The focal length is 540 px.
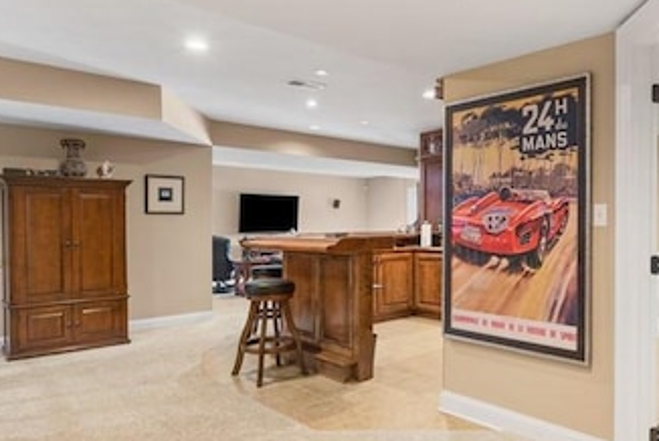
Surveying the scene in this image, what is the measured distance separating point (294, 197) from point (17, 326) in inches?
251

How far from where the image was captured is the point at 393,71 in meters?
4.25

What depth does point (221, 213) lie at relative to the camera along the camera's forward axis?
10.2 meters

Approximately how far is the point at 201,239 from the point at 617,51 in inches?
203

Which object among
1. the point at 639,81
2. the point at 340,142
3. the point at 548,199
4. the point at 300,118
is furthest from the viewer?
the point at 340,142

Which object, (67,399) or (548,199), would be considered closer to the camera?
(548,199)

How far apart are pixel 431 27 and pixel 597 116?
2.94 ft

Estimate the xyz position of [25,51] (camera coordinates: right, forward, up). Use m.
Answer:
(-2.13, 4.25, 1.21)

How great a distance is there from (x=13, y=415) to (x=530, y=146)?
3387 mm

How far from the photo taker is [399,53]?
2.92m

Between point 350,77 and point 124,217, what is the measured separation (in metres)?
2.57

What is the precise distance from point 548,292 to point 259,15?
1935 mm

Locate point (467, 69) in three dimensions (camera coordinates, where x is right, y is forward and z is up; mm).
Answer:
(825, 3086, 881)

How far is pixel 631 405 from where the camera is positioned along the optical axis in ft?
7.40

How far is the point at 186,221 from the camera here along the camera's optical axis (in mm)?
6459

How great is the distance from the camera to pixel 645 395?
2218 mm

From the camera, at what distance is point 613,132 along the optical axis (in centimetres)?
235

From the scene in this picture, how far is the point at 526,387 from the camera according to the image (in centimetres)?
277

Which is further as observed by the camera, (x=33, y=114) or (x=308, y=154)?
(x=308, y=154)

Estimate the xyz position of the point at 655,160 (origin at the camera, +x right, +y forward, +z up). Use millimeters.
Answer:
(1459, 2222, 267)

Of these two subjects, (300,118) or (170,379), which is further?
(300,118)

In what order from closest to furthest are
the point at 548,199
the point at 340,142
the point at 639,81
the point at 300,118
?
the point at 639,81
the point at 548,199
the point at 300,118
the point at 340,142

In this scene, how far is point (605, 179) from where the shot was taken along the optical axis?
2404mm
